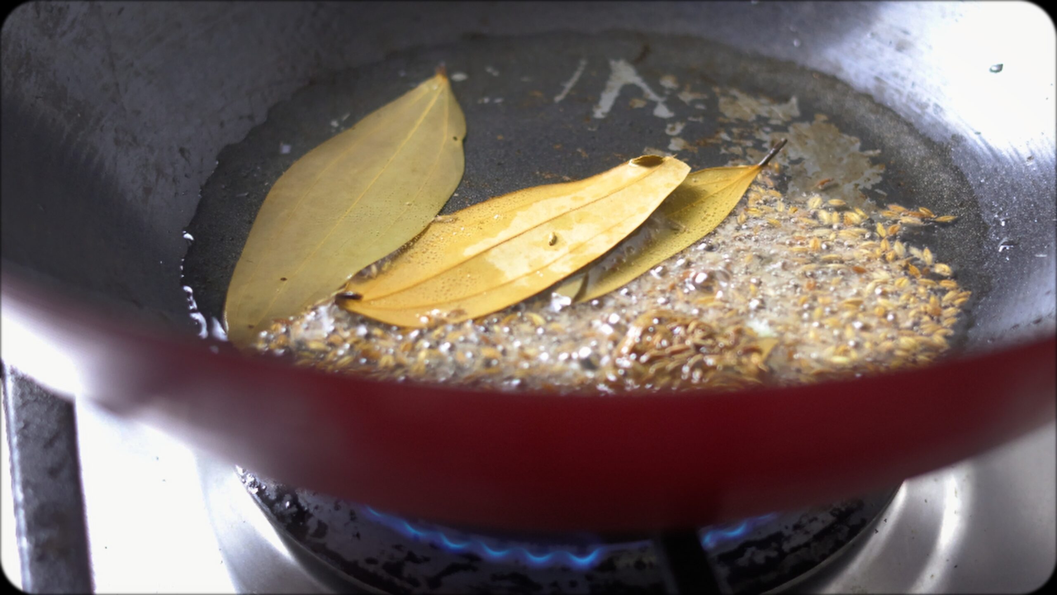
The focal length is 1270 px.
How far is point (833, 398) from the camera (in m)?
0.161
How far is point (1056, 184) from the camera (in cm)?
27.7
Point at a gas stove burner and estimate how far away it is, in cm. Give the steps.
Position in the image: (554, 558)
Opposite edges: (279, 531), (861, 531)
Apparent size = 861 - 279 = 582 px
Actual size ≈ 9.8 cm
Depth = focal length · actual size / apparent size = 1270 · 9.8 / 582 = 21.4 cm
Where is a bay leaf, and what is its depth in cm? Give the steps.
Position in the image: (512, 245)
Opposite edges: (347, 308), (689, 168)
Apparent size = √((689 - 347)² + (308 - 168)²) = 370 px
Actual size ≈ 7.4 cm
Depth = focal length · actual size / apparent size = 1270 · 7.4 / 370 = 25.4 cm
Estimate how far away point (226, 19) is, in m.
0.306
